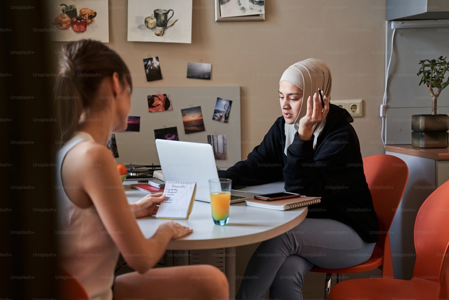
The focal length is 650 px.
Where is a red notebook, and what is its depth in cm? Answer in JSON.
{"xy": [147, 188], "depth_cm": 231.0}
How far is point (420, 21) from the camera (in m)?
3.015
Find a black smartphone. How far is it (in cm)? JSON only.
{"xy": [276, 196], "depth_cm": 210.2}
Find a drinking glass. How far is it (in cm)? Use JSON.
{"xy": [220, 199], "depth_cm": 183.6}
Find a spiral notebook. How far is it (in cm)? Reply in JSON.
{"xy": [284, 203], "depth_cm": 201.4}
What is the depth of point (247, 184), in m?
2.504
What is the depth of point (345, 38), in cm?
305.4
